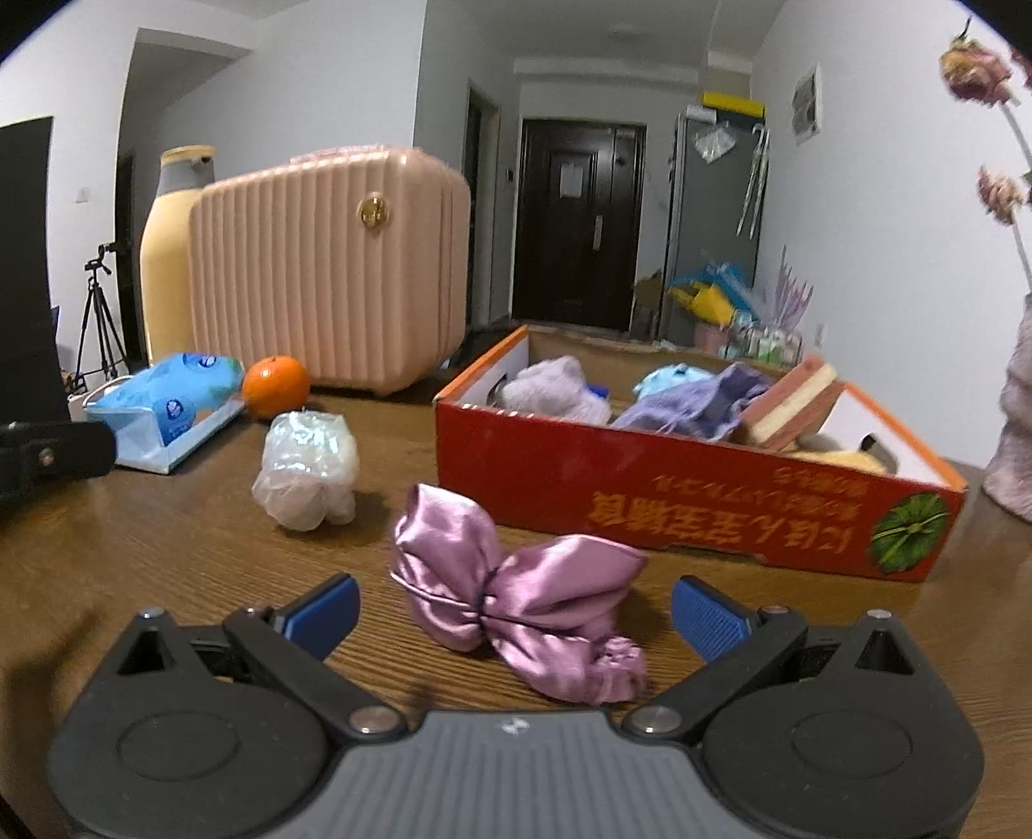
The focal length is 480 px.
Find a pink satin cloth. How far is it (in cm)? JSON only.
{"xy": [542, 604], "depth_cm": 16.4}
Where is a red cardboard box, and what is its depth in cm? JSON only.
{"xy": [539, 473], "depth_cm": 25.1}
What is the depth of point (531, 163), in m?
3.995
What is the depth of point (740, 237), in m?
2.413
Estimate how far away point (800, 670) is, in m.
0.077
